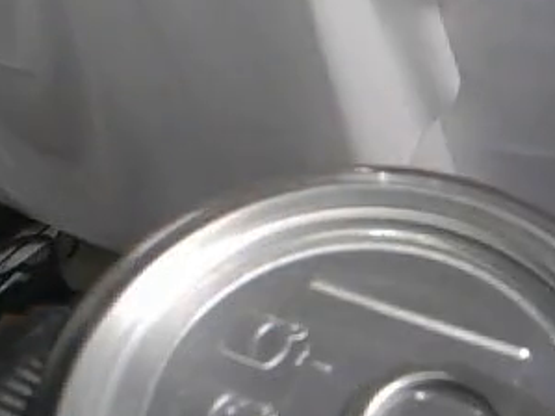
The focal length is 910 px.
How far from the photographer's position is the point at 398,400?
9.6 centimetres

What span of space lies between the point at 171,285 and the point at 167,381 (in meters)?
0.01

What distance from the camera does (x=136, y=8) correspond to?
1.06m

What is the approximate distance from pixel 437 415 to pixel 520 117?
3.318 feet

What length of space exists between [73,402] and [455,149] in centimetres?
109.2

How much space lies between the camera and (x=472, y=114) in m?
1.10

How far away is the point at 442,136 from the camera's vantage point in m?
1.16

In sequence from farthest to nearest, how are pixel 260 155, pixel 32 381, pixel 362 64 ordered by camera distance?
pixel 260 155, pixel 362 64, pixel 32 381

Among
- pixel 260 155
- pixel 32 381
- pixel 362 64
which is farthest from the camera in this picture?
pixel 260 155

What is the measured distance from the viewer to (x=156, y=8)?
103.5 centimetres

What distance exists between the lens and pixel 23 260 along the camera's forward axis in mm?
2072

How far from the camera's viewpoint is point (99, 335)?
0.10 meters

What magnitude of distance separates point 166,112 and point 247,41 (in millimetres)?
244

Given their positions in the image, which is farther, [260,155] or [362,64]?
[260,155]

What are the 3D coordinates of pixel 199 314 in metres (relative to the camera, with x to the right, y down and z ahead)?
(-0.009, 0.012, 0.104)

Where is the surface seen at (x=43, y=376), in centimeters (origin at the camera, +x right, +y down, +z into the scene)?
(-2.5, 1.8, 10.4)

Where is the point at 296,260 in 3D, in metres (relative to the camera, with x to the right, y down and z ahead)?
(0.002, 0.006, 0.108)

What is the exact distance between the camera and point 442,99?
3.330 feet

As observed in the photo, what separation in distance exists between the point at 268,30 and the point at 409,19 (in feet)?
0.49

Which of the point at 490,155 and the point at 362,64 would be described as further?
the point at 490,155

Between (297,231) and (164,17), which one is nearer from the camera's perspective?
(297,231)

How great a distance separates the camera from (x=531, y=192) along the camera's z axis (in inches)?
43.98
